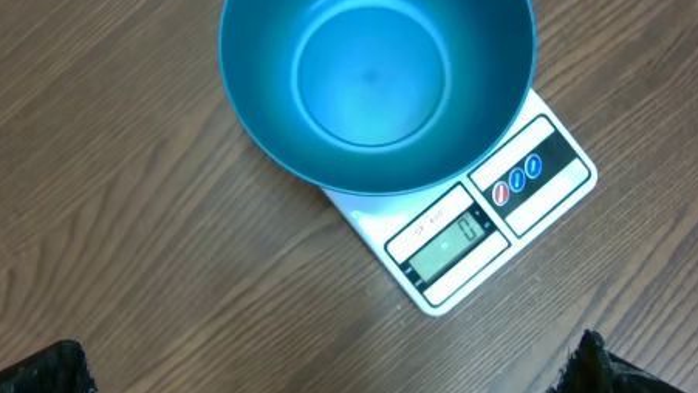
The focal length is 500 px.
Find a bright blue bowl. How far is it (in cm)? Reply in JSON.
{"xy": [381, 31], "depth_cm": 32.8}
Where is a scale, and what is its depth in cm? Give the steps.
Location: (446, 232)
Edge pixels: (379, 257), (554, 116)
Size in pixels = √((554 − 379)² + (257 − 116)²) = 225 px
Real size ≈ 15.0 cm
Distance = focal length × real size / size in pixels = 500 × 15.0 / 225 = 33.3 cm
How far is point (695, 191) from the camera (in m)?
0.347
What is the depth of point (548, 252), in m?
0.347
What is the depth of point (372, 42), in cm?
32.8
